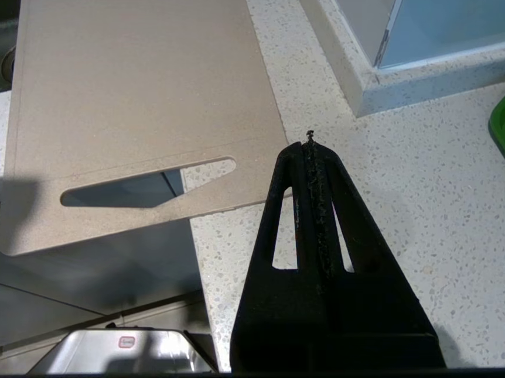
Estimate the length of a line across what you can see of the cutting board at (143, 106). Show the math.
Actual size ≈ 24.5 cm
Endpoints: (10, 106), (276, 106)
Size in pixels = 276 - 10 = 266 px
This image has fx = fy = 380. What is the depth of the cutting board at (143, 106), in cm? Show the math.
Distance = focal length · actual size / size in pixels = 380 · 24.5 / 266 = 35.0 cm
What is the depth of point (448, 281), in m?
0.271
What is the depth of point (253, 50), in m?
0.385
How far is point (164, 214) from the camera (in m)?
0.304
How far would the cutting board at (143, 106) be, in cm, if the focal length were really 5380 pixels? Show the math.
Distance = focal length · actual size / size in pixels = 5380 · 24.5 / 266 = 495.5 cm
